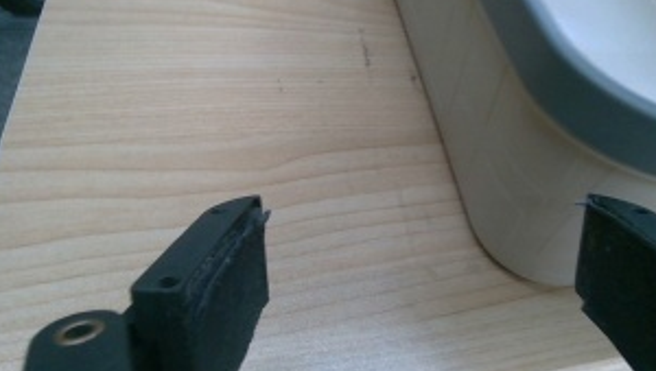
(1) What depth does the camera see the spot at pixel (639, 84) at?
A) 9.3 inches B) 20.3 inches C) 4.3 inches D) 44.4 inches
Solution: A
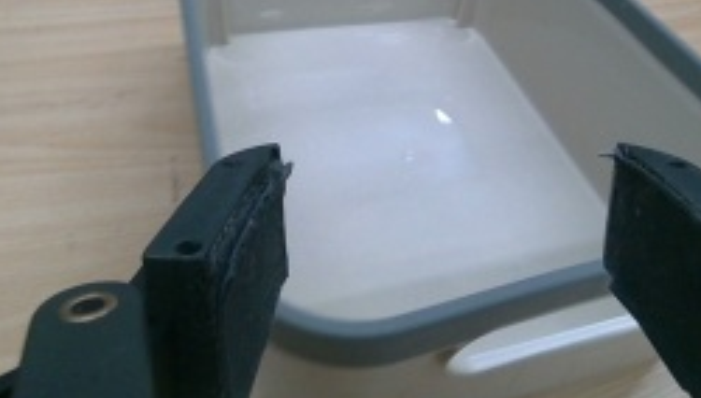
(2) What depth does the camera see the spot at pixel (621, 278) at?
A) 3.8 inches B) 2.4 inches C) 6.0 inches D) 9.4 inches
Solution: A
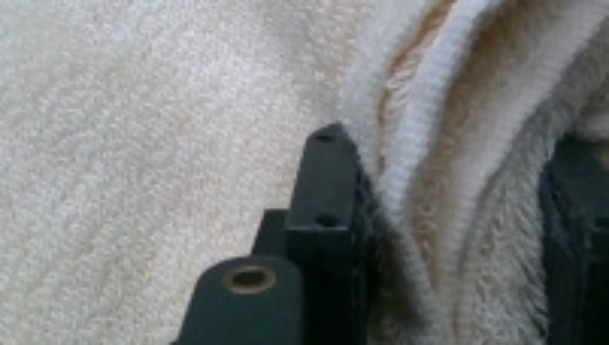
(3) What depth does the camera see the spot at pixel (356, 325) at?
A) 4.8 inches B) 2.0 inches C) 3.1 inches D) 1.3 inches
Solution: C
